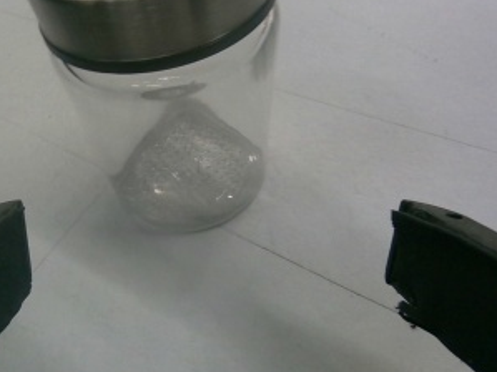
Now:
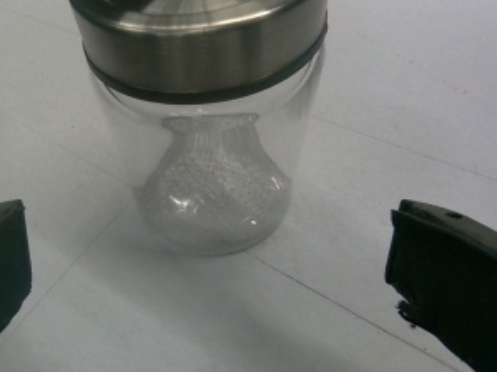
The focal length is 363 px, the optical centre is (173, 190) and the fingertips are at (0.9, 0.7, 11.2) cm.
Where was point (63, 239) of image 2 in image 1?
[42, 226]
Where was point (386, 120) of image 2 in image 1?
[358, 92]
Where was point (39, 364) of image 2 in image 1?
[21, 347]
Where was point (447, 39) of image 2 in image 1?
[418, 10]
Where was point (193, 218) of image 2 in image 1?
[170, 196]
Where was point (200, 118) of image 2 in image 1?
[161, 88]
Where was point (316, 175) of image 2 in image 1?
[290, 149]
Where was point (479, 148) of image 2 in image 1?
[450, 114]
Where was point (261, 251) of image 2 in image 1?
[237, 225]
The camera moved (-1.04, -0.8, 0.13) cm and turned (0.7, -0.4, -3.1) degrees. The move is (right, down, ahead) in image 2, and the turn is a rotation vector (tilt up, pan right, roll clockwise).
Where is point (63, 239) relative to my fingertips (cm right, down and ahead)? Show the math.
In image 1: (42, 226)
Lens distortion: small
With the camera's turn undone = (42, 226) rotated by (-0.7, 0.4, 3.1) degrees = (43, 223)
Parallax in x = 43 - 63 = -20 px
Pixels from centre = 43 - 173 = -130 px
Depth = (focal length × move right - pixels from centre × move ahead) / parallax = (363 × (-1.04) - (-130) × 0.13) / (-20) = (-377.52 - (-16.9)) / (-20) = -360.62 / (-20) = 18.0 cm
Right of the camera = (x - centre x) × depth / focal length = (63 - 173) × 18.0 / 363 = -5.5 cm
Down from the camera = (y - centre y) × depth / focal length = (239 - 190) × 18.0 / 363 = 2.4 cm
Offset = (right, down, depth) - fingertips = (-5.5, 2.4, 18.0) - (0.9, 0.7, 11.2) = (-6.4, 1.7, 6.8) cm
If I closed now, would that point be between the fingertips? no
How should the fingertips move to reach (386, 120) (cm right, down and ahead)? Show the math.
In image 1: (358, 92)
Lens distortion: small
With the camera's turn undone = (358, 92) rotated by (-0.7, 0.4, 3.1) degrees = (366, 107)
Parallax in x = 366 - 386 = -20 px
Pixels from centre = 366 - 173 = 193 px
Depth = (focal length × move right - pixels from centre × move ahead) / parallax = (363 × (-1.04) - 193 × 0.13) / (-20) = (-377.52 - 25.09) / (-20) = -402.61 / (-20) = 20.1 cm
Right of the camera = (x - centre x) × depth / focal length = (386 - 173) × 20.1 / 363 = 11.8 cm
Down from the camera = (y - centre y) × depth / focal length = (120 - 190) × 20.1 / 363 = -3.9 cm
Offset = (right, down, depth) - fingertips = (11.8, -3.9, 20.1) - (0.9, 0.7, 11.2) = (10.9, -4.6, 8.9) cm
If I closed now, would that point be between the fingertips? no
